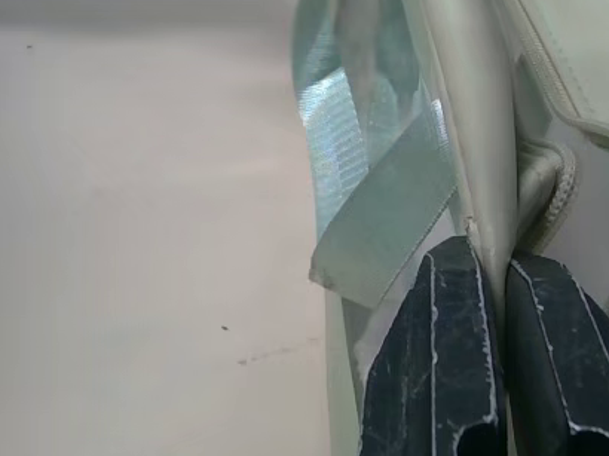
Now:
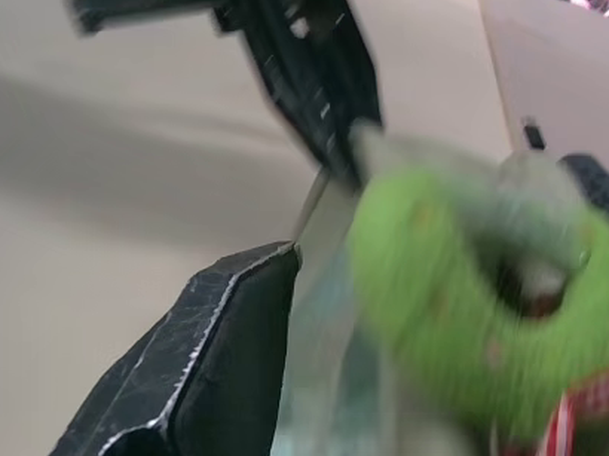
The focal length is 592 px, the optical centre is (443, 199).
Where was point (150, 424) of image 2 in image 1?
on the gripper
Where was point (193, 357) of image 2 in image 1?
on the gripper
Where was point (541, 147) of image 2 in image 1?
out of view
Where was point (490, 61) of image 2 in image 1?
out of view
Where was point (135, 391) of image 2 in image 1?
on the gripper
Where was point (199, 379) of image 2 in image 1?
on the gripper
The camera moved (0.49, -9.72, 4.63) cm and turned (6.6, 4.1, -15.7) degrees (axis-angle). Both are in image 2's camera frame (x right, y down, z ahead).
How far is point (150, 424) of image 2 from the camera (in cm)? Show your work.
Same point in image 1: it moves with the camera, so can't triangulate
Estimated depth ~ 5.6 cm
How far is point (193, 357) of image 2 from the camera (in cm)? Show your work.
Same point in image 1: it moves with the camera, so can't triangulate
Estimated depth ~ 6.3 cm
